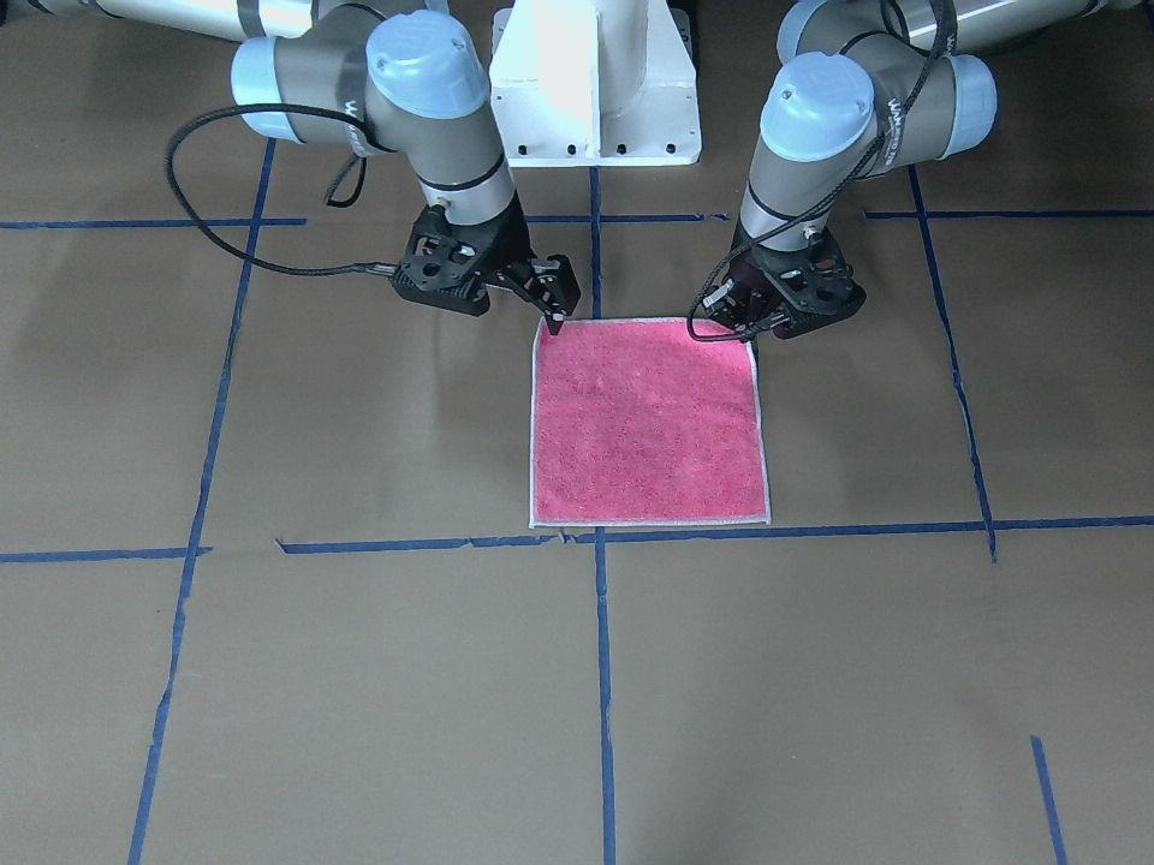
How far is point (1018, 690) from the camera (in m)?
0.786
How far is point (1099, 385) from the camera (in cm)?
93.1
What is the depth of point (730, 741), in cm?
75.8
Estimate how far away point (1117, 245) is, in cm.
101.7
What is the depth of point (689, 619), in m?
0.805
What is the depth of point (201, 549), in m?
0.813
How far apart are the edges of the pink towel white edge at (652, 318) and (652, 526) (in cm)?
23.6
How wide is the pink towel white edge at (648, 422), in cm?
24.6
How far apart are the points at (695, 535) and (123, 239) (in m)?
0.743
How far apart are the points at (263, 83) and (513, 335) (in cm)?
36.0
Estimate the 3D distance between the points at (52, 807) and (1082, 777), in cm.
91.2
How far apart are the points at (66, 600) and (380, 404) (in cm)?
34.0
